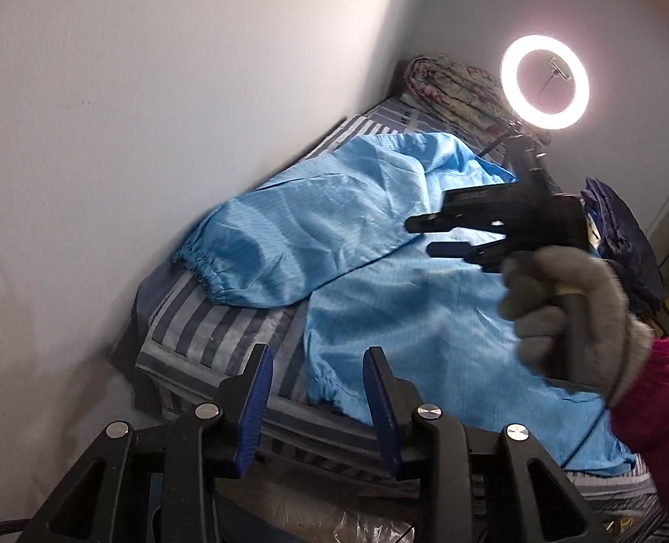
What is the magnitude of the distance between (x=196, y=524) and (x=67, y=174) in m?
0.190

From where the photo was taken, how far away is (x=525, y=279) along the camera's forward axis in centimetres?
19.7

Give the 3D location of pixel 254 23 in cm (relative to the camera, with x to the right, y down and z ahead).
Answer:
(-7.3, -24.6, 21.8)

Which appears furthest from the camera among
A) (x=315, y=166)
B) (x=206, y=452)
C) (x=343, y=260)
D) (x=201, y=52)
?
(x=315, y=166)

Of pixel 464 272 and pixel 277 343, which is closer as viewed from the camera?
pixel 277 343

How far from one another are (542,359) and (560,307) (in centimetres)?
4.0

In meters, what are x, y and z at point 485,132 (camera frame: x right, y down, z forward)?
(0.731, -0.667, 1.222)

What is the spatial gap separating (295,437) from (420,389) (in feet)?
0.371

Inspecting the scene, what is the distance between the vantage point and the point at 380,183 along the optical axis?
462 mm

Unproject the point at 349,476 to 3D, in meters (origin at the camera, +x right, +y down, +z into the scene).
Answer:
(0.018, 0.205, 0.254)

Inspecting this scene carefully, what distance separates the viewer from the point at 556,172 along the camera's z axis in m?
1.391

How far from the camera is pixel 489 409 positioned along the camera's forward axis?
242 mm

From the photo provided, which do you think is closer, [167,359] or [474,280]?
[167,359]

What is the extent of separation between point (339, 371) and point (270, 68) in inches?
13.11

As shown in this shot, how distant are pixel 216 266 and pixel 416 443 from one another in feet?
0.797

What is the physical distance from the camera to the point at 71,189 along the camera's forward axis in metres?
0.129

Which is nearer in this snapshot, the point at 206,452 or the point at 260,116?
the point at 206,452

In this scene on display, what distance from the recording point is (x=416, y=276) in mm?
328

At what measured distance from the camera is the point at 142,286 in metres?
0.239

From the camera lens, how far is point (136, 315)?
230 millimetres

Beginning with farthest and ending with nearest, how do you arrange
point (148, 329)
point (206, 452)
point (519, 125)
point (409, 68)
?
point (409, 68) → point (519, 125) → point (148, 329) → point (206, 452)

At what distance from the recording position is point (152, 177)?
0.205m

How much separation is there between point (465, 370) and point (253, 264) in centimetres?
23.0
